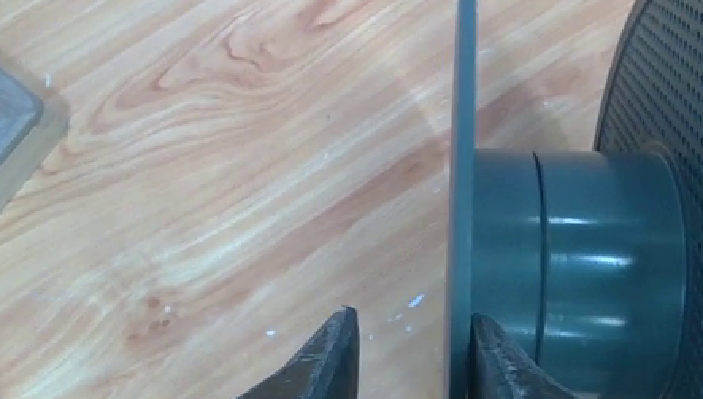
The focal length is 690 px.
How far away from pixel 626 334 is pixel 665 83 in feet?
0.251

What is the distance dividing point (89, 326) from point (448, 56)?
0.218 m

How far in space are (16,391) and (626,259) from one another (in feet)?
0.947

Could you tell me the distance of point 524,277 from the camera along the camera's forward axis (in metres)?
0.183

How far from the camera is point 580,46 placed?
13.24 inches

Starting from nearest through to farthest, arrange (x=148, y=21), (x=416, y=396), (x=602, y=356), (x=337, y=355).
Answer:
(x=337, y=355) < (x=602, y=356) < (x=416, y=396) < (x=148, y=21)

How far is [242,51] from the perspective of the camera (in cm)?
35.9

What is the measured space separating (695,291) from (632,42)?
0.099 m

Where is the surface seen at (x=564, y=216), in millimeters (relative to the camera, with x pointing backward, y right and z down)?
(-186, 59, 5)

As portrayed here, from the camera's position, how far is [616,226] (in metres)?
0.183

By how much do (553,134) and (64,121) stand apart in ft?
0.792

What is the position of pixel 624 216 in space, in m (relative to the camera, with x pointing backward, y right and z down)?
(-0.184, 0.076, 0.005)

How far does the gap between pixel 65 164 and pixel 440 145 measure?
0.611ft

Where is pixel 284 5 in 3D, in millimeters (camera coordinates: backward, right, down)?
(-362, -33, -98)

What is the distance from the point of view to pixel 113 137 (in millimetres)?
357

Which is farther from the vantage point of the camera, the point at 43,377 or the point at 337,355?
the point at 43,377

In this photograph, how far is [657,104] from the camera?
20.6 cm

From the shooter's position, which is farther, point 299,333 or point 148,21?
point 148,21

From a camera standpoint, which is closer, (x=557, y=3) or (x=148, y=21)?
(x=557, y=3)

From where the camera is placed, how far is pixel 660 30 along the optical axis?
205 mm

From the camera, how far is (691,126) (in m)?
0.180

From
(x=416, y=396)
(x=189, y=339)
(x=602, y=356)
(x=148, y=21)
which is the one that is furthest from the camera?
(x=148, y=21)

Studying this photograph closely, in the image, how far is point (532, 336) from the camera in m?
0.183
